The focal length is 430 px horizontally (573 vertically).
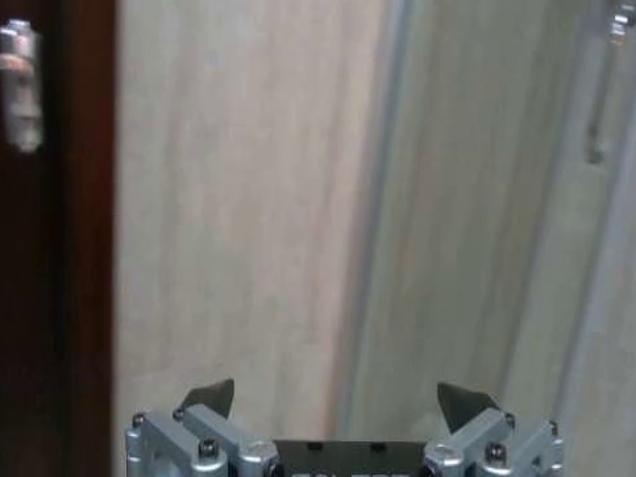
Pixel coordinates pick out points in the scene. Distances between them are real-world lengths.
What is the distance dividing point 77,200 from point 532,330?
0.731 m

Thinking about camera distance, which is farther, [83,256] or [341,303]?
[341,303]

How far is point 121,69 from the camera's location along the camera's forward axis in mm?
695

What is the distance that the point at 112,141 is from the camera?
685 mm

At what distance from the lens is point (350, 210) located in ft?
3.147

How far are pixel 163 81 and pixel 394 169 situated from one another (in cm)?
45.6

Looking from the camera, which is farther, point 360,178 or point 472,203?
point 360,178

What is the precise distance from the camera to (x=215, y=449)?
147mm

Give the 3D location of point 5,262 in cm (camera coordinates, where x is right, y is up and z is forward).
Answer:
(-52.2, -3.1, 71.4)

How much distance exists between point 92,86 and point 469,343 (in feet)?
2.254

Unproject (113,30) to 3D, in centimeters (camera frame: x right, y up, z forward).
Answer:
(-30.9, 23.5, 65.4)

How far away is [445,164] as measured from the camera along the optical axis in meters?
0.790

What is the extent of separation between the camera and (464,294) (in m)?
0.756

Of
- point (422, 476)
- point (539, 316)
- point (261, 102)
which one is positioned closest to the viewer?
point (422, 476)

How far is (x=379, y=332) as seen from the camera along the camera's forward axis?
92.4 centimetres

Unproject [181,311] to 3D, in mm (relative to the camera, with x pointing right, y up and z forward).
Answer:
(-266, -107, 833)

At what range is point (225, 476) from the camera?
144 millimetres

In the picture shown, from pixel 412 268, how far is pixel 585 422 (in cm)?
90.1

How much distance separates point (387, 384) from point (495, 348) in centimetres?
26.2

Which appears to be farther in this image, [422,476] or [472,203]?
[472,203]

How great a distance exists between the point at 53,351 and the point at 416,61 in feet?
2.647

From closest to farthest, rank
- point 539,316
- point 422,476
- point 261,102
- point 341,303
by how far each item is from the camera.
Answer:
point 422,476
point 539,316
point 261,102
point 341,303

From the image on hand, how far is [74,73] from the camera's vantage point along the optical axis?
0.638 meters
